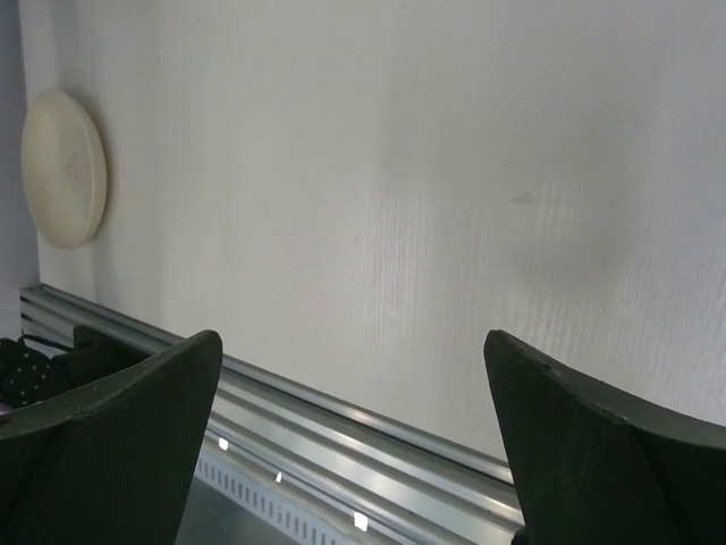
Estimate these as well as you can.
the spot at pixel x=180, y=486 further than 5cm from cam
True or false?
true

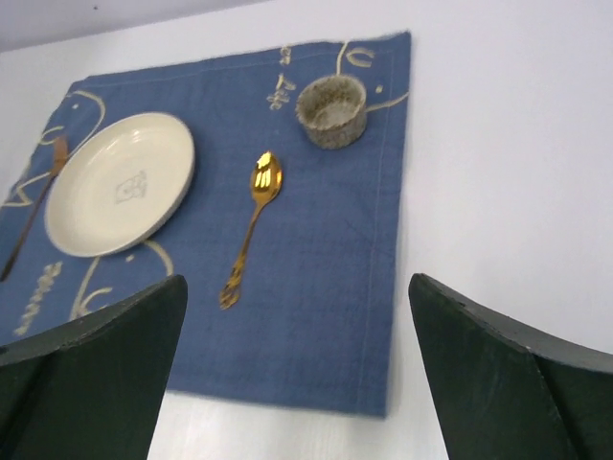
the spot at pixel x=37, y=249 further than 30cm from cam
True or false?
true

